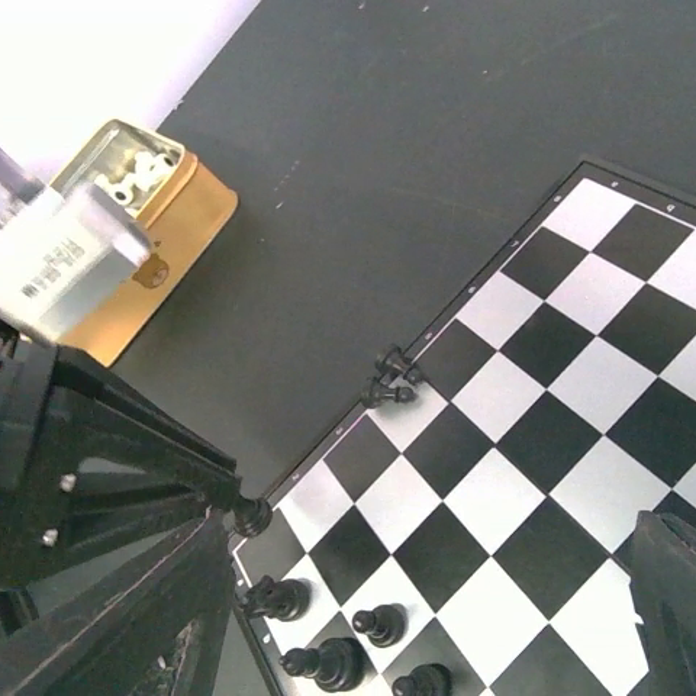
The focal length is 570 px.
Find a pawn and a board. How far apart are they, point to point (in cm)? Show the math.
Pawn: at (383, 624), depth ≈ 21.8 cm
Board: at (657, 354), depth ≈ 22.6 cm
Gap across the image ≈ 15.1 cm
Depth gap = 22.6 - 21.8 = 0.8 cm
Distance = √(gap across the image² + depth gap²) = √(15.1² + 0.8²) = 15.1 cm
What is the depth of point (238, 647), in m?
0.27
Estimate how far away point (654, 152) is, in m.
0.29
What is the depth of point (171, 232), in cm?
42.7
